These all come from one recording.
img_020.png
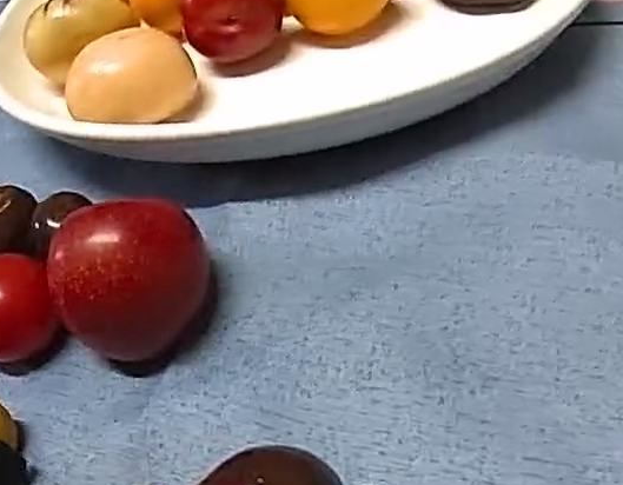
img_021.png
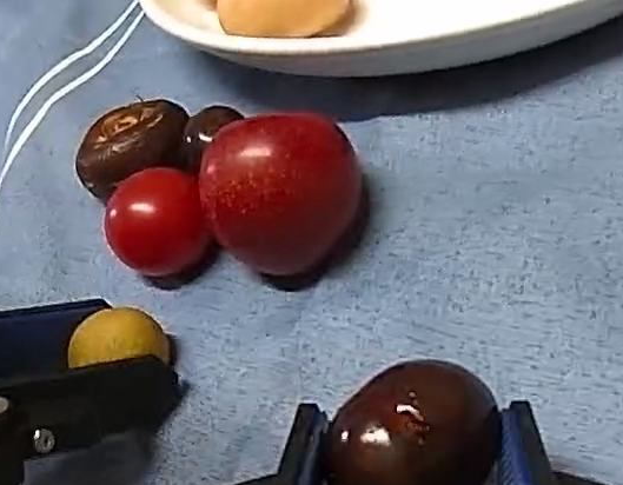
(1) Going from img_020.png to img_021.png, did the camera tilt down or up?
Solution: down
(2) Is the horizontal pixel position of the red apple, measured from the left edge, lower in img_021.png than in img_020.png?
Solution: no
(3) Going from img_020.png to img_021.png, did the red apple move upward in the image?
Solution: yes
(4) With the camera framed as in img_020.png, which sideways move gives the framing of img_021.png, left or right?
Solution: left
